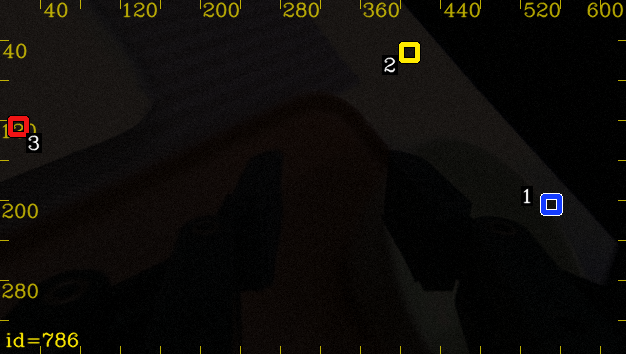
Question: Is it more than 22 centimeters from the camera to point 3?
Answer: No.

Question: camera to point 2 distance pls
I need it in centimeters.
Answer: 30.0 centimeters.

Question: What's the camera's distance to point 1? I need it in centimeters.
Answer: 29.6 centimeters.

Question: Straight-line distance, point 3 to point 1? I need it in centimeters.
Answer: 38.7 centimeters.

